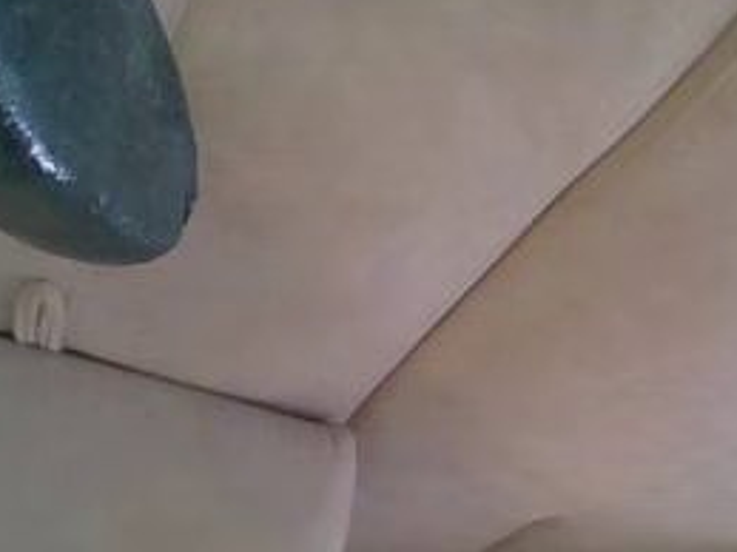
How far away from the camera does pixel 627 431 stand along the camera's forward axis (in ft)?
3.221

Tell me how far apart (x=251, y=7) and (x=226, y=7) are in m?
0.014

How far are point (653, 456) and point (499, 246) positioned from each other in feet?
1.016

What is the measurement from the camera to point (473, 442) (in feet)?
3.398

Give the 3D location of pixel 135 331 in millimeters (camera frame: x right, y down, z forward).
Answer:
(-184, 44, 915)

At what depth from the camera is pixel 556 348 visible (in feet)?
2.953

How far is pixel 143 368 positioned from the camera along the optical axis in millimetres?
959

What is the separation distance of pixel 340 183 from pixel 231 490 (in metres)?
0.328

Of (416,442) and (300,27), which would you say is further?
(416,442)

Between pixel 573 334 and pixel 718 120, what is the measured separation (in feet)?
0.792

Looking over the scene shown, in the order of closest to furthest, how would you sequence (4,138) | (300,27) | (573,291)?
(4,138), (300,27), (573,291)

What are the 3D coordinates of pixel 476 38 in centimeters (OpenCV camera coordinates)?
(6.2, -13.4, 64.9)

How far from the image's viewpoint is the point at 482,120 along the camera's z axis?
708 millimetres

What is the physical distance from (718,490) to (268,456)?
16.88 inches

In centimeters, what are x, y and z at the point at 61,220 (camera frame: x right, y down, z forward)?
(-2.3, -0.4, 8.6)

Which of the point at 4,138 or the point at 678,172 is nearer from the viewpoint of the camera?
the point at 4,138

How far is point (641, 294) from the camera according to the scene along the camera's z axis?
840 mm

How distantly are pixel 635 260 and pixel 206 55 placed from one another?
1.115 ft

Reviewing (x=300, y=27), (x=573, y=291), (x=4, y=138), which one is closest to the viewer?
(x=4, y=138)

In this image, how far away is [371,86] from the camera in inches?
26.84

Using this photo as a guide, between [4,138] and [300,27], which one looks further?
[300,27]

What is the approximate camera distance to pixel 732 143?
70.7cm

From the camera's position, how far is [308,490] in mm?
988
